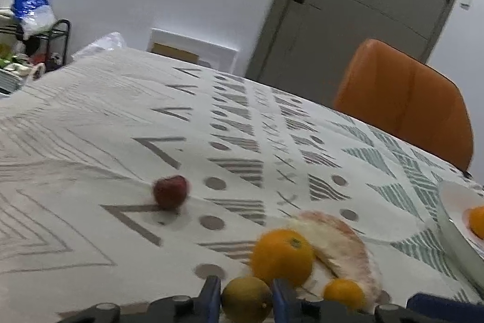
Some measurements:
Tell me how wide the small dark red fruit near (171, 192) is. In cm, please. It measures about 2.4 centimetres.
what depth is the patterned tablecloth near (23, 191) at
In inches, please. It's roughly 7.4 inches from the lens.
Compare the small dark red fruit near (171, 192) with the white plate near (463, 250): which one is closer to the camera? That would be the small dark red fruit.
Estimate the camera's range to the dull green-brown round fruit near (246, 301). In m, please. Maybe 0.131 metres.
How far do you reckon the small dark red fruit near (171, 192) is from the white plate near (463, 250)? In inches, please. I'd say 10.5 inches.
